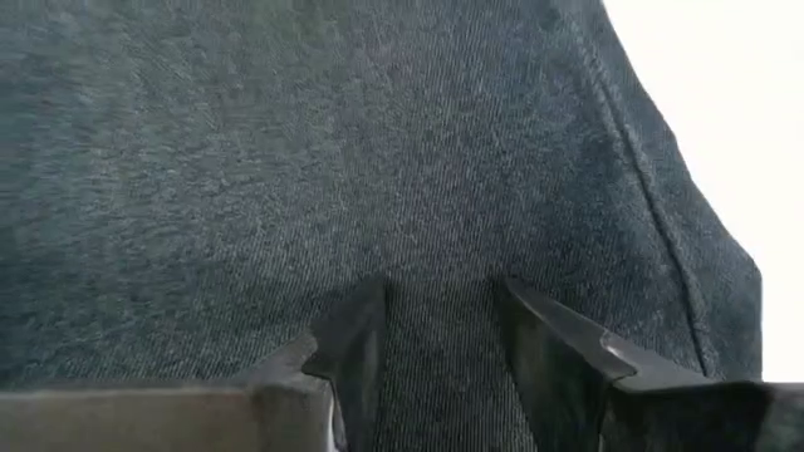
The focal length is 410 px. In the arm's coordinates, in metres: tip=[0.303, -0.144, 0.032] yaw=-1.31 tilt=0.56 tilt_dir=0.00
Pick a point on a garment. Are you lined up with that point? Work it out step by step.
Garment: pixel (434, 313)
Where the gripper would land: (438, 300)
Error right in the picture ≈ -0.002 m
Error up in the picture ≈ -0.003 m
Picture right, in the arm's axes = (cos(yaw), sin(yaw)) = (cos(-1.31), sin(-1.31)) = (0.258, -0.966)
Picture up, in the arm's axes = (-sin(yaw), cos(yaw)) = (0.966, 0.258)
Move = error right · picture right + error up · picture up = -0.002 · (0.258, -0.966) + (-0.003) · (0.966, 0.258) = (-0.003, 0.001) m
New position = tip + move = (0.303, -0.144) + (-0.003, 0.001) = (0.300, -0.143) m
Length of the move = √((-0.003)² + 0.001²) = 0.003 m
Lined up (within 0.02 m)? 0.003 < 0.02, so yes
